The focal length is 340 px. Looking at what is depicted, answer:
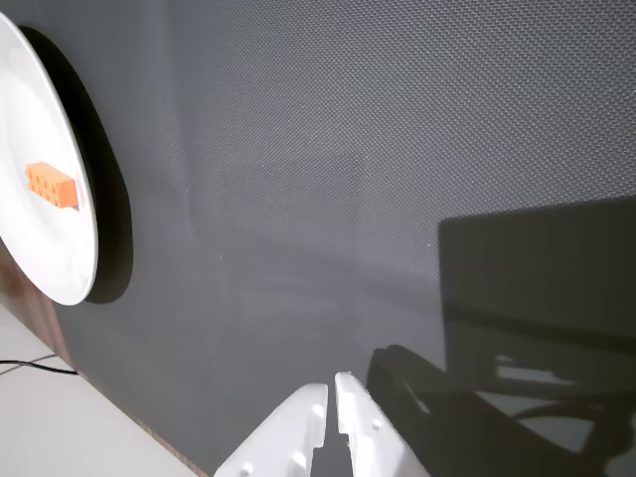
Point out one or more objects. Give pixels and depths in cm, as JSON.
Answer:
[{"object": "lego block", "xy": [52, 185], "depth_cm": 20.9}, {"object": "plate", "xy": [40, 257], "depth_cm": 28.3}]

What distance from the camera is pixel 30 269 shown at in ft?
0.950

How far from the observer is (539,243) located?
0.278 feet

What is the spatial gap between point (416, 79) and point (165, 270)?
154 millimetres

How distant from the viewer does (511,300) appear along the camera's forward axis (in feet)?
0.305

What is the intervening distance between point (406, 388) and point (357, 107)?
0.093 m

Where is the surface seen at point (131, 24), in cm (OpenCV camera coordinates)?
(-6.7, -9.9, 14.5)

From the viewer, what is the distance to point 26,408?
38.7 centimetres

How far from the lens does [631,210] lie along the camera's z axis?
0.072 meters

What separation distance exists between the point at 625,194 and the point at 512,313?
1.48 inches

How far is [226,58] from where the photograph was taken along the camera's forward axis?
0.397 feet

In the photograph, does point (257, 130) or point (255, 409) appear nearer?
point (257, 130)

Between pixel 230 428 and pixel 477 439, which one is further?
pixel 230 428

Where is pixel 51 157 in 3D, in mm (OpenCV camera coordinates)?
(-154, -67, 222)

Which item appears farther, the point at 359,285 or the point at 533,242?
the point at 359,285

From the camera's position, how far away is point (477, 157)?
0.085 m

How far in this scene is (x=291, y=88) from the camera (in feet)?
0.359

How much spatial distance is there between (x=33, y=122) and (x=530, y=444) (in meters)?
0.301
